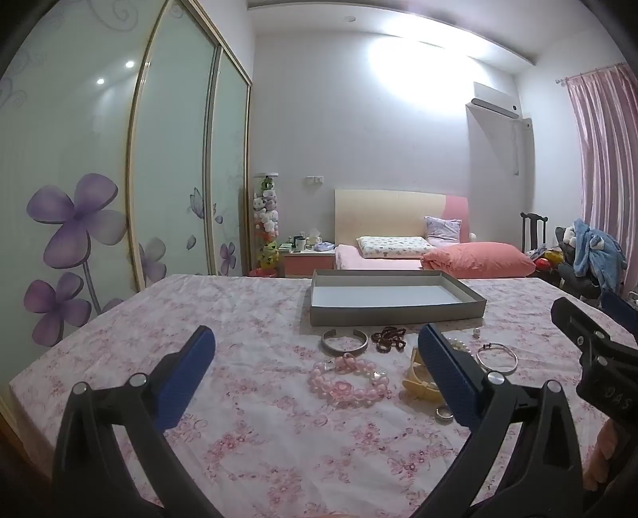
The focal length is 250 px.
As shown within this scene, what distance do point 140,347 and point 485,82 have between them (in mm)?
3903

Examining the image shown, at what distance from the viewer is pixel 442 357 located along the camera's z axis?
8.5 centimetres

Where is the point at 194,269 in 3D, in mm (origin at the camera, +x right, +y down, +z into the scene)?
(-809, 58, 1453)

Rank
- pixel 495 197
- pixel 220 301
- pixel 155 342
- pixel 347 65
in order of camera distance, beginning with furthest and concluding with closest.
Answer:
pixel 495 197 → pixel 347 65 → pixel 220 301 → pixel 155 342

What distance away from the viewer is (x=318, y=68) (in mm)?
2093

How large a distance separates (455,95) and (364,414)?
3256 millimetres

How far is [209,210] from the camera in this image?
5.203 feet

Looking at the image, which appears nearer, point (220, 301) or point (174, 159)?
point (220, 301)

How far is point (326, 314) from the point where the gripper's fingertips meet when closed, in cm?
26.0

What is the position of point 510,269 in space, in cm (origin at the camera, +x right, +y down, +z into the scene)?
(120.3, 5.9, 119.1)

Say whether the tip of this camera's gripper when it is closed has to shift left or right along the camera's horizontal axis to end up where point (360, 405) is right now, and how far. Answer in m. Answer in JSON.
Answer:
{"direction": "right", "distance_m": 0.044}

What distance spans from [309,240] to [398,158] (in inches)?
49.93

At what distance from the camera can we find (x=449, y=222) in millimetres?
2281

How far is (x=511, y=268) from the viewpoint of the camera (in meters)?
1.189

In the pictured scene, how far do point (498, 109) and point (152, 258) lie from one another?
3.726 meters

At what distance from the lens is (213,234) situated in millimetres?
1679

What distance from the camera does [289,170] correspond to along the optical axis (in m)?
2.367

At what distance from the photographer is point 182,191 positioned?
4.165 feet

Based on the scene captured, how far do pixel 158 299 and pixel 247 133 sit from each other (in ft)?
7.560

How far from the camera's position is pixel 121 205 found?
28.37 inches

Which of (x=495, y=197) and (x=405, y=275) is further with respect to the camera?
(x=495, y=197)

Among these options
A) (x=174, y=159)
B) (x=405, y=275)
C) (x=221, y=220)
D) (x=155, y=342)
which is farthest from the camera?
(x=221, y=220)

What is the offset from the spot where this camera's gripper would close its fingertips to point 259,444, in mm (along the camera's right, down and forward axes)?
(-52, 130, 39)

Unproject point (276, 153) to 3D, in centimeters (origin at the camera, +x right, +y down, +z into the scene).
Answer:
(-43.7, -110.0, 232.8)

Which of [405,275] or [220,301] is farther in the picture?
[405,275]

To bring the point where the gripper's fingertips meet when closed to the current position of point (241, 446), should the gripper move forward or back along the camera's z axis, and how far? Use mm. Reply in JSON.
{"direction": "forward", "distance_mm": 34}

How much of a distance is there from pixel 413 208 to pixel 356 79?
155.7cm
